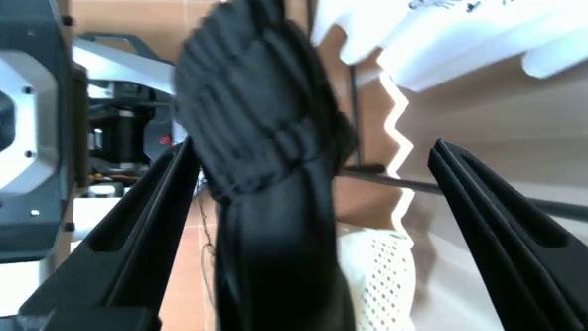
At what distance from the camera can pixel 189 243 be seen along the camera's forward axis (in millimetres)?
1188

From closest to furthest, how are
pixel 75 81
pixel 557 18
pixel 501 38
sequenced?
pixel 75 81 → pixel 557 18 → pixel 501 38

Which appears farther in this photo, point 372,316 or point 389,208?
point 389,208

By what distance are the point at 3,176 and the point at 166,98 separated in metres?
0.662

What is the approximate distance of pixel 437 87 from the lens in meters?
1.029

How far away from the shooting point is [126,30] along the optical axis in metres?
1.115

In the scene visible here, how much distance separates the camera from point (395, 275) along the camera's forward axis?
1.116m

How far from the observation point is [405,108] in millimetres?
1261

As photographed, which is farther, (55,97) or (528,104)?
(528,104)

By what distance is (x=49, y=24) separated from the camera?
31.4 centimetres

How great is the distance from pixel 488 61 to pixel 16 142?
84.2cm

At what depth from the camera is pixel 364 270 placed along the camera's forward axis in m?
1.265

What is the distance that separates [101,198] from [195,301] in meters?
0.543

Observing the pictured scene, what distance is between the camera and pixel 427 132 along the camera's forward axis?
1156 millimetres

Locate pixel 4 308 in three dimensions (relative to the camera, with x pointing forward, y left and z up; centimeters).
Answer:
(28.6, 26.3, -13.0)

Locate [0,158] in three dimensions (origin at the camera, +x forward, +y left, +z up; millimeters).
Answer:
(291, 272, 7)

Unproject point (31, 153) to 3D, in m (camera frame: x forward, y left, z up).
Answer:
(0.302, 0.252, 0.012)

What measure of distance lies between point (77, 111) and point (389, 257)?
105.8cm

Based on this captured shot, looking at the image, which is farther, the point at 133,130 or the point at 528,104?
the point at 133,130

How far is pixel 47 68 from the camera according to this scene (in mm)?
317

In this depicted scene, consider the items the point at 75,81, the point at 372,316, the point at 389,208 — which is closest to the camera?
the point at 75,81

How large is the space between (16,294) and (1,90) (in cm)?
18.7

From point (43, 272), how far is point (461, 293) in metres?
1.118
